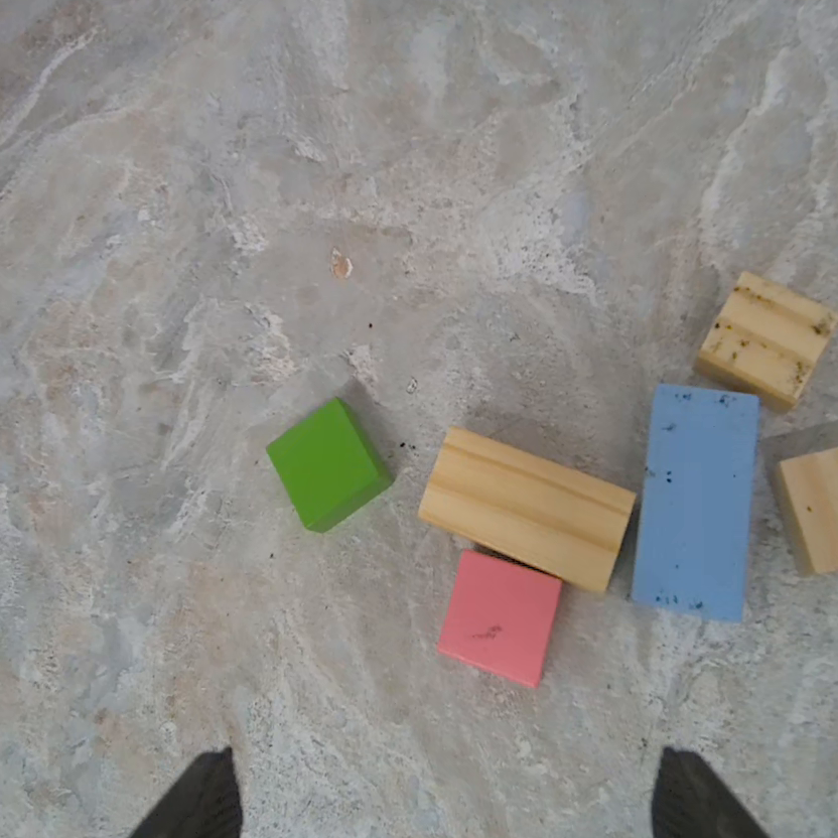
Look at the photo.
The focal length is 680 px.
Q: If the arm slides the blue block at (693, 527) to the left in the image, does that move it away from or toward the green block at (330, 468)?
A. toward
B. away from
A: A
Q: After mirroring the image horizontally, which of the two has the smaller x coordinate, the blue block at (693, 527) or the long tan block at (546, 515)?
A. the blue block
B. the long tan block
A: A
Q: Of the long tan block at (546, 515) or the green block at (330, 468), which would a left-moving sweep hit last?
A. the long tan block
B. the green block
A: B
